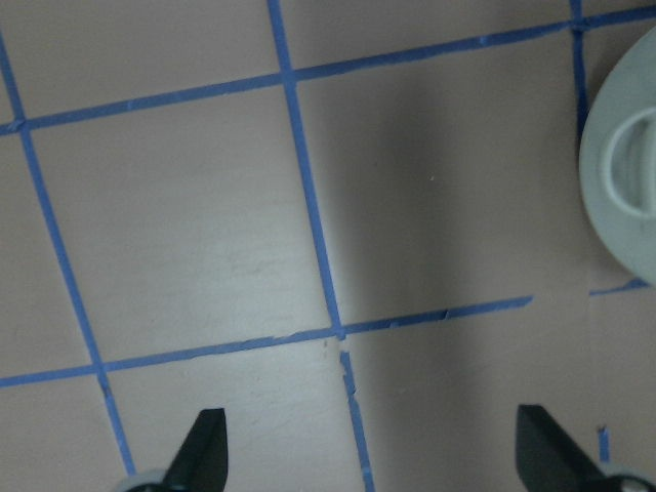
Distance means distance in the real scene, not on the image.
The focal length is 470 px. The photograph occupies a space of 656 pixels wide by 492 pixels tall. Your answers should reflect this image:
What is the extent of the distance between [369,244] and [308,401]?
174mm

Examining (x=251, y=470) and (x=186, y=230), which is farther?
(x=251, y=470)

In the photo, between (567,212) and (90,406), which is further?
(90,406)

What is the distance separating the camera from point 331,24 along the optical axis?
0.40 metres

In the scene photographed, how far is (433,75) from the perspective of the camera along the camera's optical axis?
412 mm

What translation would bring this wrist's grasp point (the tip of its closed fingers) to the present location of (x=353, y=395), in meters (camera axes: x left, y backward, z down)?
(-0.009, -0.317, 0.093)

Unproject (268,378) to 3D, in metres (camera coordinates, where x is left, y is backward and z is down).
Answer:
(0.065, -0.476, 0.134)

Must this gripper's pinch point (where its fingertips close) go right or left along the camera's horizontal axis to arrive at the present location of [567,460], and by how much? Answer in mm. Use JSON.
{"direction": "right", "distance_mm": 45}

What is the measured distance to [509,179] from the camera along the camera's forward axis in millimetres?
430

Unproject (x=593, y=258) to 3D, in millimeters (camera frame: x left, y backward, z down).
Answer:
(-245, -444, 13)

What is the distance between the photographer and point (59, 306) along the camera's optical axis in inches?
18.19

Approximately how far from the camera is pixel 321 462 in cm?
49.5

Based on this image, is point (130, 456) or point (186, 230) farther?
point (130, 456)

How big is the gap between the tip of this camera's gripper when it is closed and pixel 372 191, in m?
0.29

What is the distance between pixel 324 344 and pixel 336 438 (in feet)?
0.35

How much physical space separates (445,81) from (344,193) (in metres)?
0.13

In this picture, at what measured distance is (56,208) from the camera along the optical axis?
440 millimetres

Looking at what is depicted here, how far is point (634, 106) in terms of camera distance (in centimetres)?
36.0

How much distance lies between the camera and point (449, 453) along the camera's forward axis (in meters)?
0.49

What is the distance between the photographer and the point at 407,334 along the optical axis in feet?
1.52

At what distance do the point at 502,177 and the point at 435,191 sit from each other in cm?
6.2

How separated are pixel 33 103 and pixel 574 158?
18.97 inches

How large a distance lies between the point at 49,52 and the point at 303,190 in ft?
0.81

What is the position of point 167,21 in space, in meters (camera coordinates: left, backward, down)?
(0.138, -0.396, -0.188)

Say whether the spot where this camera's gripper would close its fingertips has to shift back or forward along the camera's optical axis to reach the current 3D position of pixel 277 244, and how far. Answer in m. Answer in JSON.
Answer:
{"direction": "forward", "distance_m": 0.286}
